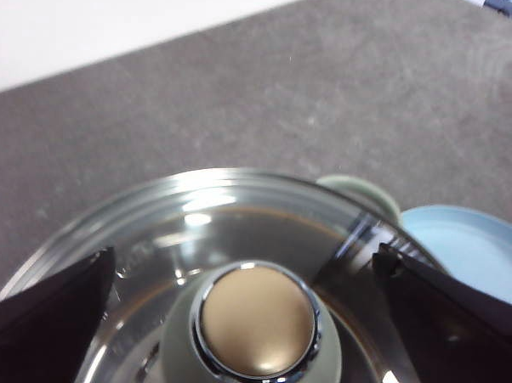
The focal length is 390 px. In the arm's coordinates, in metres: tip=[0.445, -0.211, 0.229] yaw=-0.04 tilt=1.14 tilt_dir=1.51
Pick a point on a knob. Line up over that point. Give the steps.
Knob: pixel (257, 319)
Going straight down, the gripper lands at: (244, 287)
Gap right in the picture ≈ 0.004 m
Gap up in the picture ≈ -0.012 m
Picture right, in the arm's axes = (cos(yaw), sin(yaw)) = (cos(-0.04), sin(-0.04)) = (0.999, -0.040)
Picture up, in the arm's axes = (-sin(yaw), cos(yaw)) = (0.040, 0.999)
Move = gap right × picture right + gap up × picture up = 0.004 × (0.999, -0.040) + (-0.012) × (0.040, 0.999) = (0.004, -0.012) m
Target = tip + move = (0.445, -0.211) + (0.004, -0.012) = (0.449, -0.223) m
Length of the move = √(0.004² + (-0.012)²) = 0.013 m
Lined up before moving (within 0.02 m)? 0.013 < 0.02, so yes
